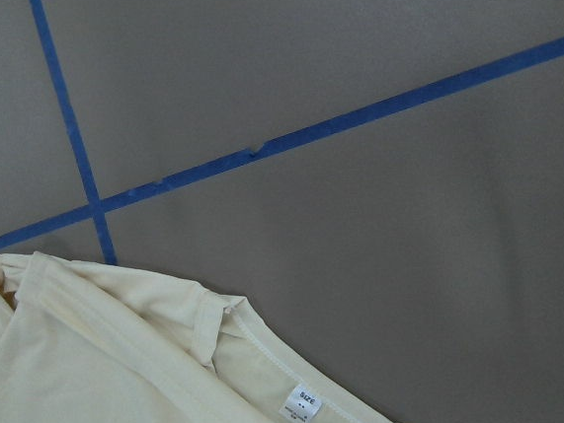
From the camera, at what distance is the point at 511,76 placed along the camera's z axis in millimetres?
262

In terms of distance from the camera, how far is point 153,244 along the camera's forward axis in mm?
327

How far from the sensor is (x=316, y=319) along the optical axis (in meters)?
0.297

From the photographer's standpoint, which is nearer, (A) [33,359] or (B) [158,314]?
(B) [158,314]

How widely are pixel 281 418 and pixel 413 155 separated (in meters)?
0.191

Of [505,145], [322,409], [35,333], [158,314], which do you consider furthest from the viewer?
[35,333]

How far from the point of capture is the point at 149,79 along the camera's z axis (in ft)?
1.066

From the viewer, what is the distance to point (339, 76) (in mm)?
289

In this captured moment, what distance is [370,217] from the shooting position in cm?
28.6

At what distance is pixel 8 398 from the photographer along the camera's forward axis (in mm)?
351

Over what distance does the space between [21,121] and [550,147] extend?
369 mm

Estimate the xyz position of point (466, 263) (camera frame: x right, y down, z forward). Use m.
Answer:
(0.111, 0.032, 0.272)

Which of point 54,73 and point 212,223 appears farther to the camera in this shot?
point 54,73

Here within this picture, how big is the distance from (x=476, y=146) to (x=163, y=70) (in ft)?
0.702

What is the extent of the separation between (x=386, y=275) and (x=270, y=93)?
140mm

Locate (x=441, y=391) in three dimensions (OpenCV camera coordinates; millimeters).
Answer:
(98, 111, 278)

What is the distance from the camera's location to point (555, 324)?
260 mm

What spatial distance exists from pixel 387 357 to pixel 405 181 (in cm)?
11.1

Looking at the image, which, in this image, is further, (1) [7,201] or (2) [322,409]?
(1) [7,201]

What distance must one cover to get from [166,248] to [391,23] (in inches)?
8.30

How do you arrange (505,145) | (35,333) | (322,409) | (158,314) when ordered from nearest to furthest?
1. (505,145)
2. (322,409)
3. (158,314)
4. (35,333)

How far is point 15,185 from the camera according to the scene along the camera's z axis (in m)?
0.359

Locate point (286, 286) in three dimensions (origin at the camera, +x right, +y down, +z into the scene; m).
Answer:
(0.003, 0.050, 0.301)
